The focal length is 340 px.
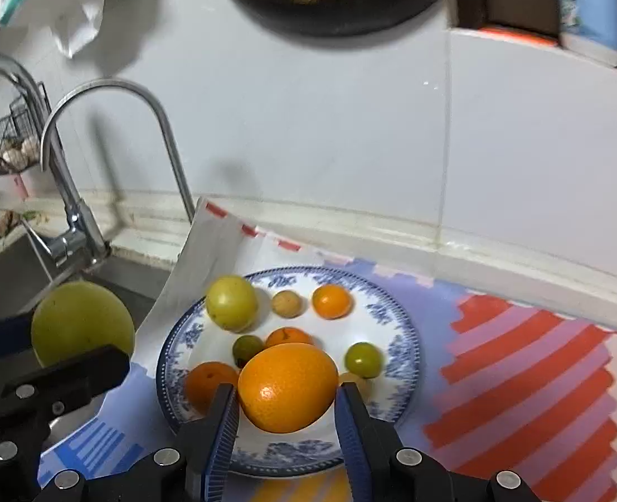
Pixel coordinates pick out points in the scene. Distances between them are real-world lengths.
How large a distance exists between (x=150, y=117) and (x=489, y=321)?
46.3 centimetres

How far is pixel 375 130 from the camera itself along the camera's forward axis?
29.3 cm

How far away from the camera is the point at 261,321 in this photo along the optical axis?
0.31m

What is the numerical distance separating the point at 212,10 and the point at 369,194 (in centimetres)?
25.4

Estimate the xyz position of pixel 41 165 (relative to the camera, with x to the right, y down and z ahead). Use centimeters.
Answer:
(-22.9, -8.5, 22.8)

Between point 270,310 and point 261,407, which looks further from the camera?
point 270,310

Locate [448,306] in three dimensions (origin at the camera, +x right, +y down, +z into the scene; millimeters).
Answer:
(134, 49, 305)

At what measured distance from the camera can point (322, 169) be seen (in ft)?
1.12

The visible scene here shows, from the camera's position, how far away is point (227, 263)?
1.167ft

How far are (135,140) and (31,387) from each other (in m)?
0.44

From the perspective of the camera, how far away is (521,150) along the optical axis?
0.782 ft

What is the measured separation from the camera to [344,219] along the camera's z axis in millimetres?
361

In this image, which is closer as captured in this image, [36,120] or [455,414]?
[455,414]

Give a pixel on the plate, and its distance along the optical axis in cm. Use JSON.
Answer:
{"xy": [393, 307], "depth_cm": 30.0}

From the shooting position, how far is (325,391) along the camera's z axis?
0.11m

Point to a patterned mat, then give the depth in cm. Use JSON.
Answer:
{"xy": [533, 390], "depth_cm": 22.0}

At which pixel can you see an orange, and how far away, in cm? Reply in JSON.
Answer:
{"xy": [288, 387], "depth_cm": 10.9}

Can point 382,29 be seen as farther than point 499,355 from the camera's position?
No

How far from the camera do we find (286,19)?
0.24 m

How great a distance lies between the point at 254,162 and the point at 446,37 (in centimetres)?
24.1
